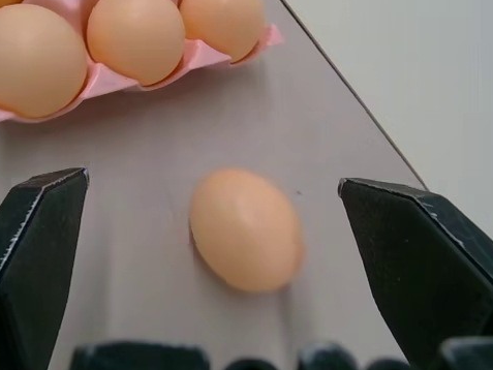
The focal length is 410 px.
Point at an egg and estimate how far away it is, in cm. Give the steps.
Position in the image: (26, 58)
Edges: (7, 110), (47, 10)
Size in pixels = sqrt((47 - 7)^2 + (110 - 10)^2) = 108 px
Actual size ≈ 3.9 cm
Distance from the camera = focal length * actual size / size in pixels = 410 * 3.9 / 108 = 14.8 cm
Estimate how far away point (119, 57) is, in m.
0.16
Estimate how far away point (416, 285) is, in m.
0.07
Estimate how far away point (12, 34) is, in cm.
13.9
